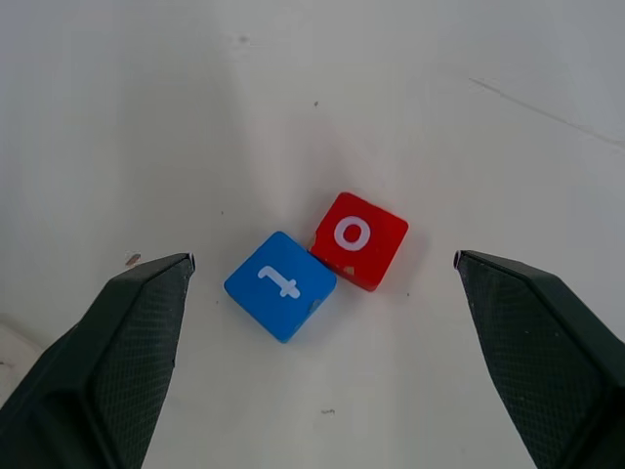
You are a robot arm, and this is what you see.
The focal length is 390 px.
Q1. Does the red block measure less than 6 cm from side to side?
A) No B) Yes
A1. B)

Q2. What's the z-distance of the red block from the camera?
A) 15.9 cm B) 8.6 cm
A2. A)

